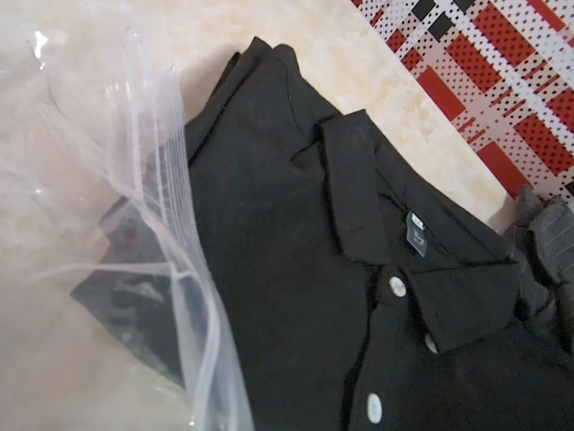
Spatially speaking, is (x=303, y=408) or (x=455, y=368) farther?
(x=455, y=368)

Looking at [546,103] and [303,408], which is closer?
[303,408]

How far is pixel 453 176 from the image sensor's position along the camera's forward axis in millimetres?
359

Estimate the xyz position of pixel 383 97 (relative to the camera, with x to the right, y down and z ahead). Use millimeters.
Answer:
(87, -104, 364)

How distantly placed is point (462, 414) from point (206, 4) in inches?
12.60

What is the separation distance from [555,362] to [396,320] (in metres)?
0.13

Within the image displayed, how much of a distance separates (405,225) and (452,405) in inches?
4.31

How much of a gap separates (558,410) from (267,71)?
263mm

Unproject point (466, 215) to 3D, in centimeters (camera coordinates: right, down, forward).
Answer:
(12.9, 0.2, 28.8)

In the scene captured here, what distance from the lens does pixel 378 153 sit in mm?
267

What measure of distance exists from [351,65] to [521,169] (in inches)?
9.67

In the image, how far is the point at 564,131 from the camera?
17.05 inches

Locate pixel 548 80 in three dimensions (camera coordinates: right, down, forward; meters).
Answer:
(0.261, -0.127, 0.427)

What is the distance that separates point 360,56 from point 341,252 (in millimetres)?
245

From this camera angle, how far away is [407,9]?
0.48 meters

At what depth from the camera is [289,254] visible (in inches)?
7.35

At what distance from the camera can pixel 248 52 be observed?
244 millimetres

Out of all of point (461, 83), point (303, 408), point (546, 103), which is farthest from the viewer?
point (461, 83)

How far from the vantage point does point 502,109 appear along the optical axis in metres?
0.46

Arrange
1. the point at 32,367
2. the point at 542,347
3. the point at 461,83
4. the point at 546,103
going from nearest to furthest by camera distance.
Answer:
the point at 32,367 < the point at 542,347 < the point at 546,103 < the point at 461,83

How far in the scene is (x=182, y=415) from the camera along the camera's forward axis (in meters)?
0.14

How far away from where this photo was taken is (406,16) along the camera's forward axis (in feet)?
1.58

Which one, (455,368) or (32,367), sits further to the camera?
(455,368)
